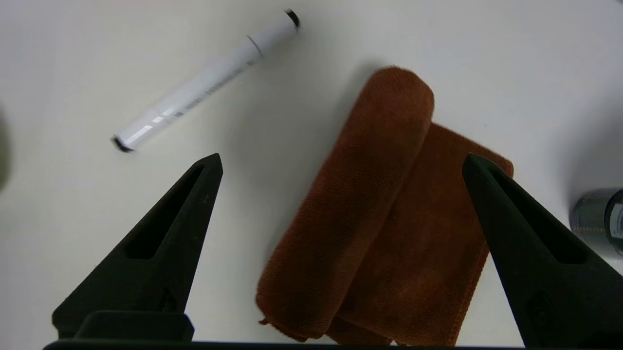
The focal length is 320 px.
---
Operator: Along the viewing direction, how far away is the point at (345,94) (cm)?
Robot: approx. 24.0cm
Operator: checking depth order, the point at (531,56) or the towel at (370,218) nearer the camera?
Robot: the towel at (370,218)
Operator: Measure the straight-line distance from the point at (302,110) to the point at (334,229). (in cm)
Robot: approx. 10.0cm
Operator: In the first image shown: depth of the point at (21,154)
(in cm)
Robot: approx. 21.2cm
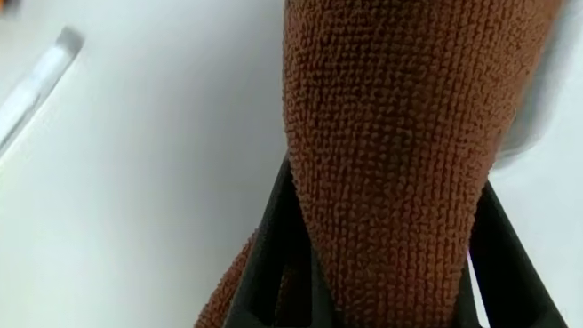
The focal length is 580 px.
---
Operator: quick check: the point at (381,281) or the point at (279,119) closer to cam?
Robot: the point at (381,281)
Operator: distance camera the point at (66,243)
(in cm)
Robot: approx. 35.8cm
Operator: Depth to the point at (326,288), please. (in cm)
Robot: approx. 9.6cm
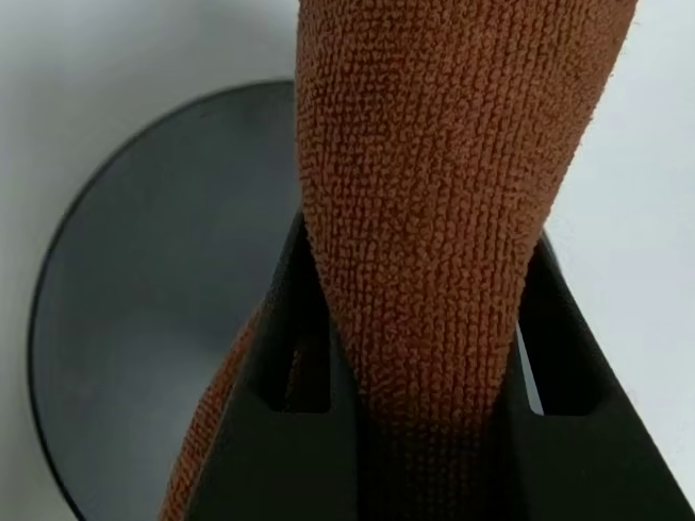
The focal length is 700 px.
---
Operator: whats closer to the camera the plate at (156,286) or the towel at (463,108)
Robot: the towel
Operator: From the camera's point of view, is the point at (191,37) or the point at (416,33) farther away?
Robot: the point at (191,37)
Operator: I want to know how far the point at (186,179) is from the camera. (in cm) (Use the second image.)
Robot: approx. 36.9cm
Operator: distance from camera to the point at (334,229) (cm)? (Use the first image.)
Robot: approx. 17.7cm
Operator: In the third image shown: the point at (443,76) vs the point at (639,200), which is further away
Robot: the point at (639,200)
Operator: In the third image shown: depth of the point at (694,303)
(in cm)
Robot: approx. 35.0cm
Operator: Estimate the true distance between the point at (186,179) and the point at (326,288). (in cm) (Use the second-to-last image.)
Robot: approx. 28.2cm
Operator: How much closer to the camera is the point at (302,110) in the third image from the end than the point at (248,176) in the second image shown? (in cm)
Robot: 13.0cm
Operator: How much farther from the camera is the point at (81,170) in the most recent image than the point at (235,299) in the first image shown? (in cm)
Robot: 9.9cm
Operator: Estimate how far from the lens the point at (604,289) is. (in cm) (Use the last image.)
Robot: approx. 34.1cm
